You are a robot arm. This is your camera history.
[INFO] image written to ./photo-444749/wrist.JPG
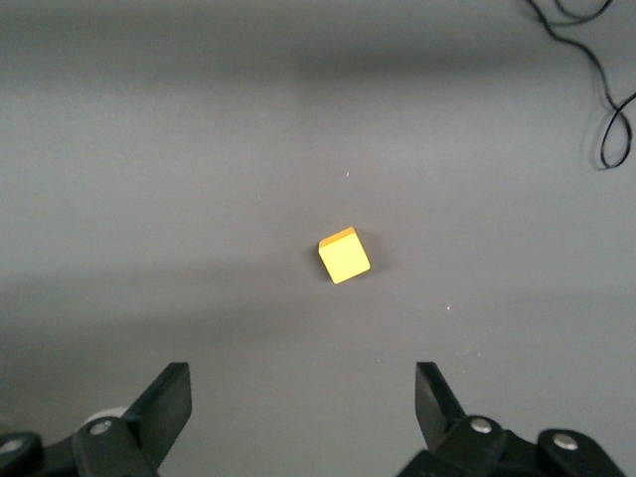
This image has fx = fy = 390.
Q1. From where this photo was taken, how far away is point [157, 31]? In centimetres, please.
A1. about 47 centimeters

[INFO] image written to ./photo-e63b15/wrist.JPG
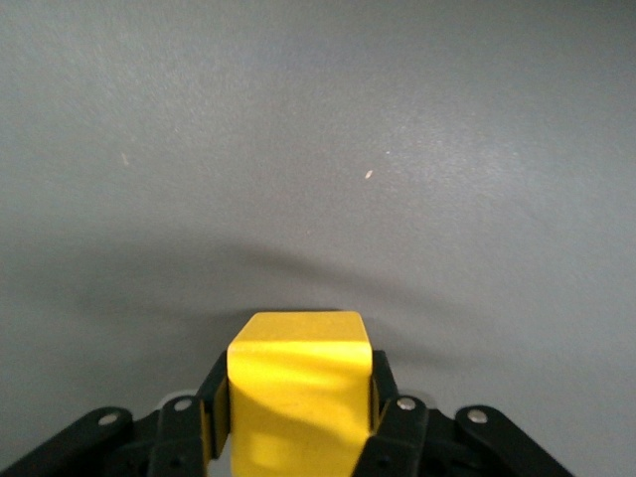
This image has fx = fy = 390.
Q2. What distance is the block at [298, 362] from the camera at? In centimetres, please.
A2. about 13 centimeters

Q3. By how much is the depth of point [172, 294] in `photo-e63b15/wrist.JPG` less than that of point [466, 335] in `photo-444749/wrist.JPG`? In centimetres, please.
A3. 35 centimeters

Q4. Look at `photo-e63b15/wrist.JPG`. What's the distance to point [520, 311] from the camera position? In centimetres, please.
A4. about 20 centimeters

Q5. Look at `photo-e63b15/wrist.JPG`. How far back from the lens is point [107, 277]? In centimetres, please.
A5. about 19 centimeters

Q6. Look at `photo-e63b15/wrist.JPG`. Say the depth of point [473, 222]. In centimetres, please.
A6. about 20 centimeters

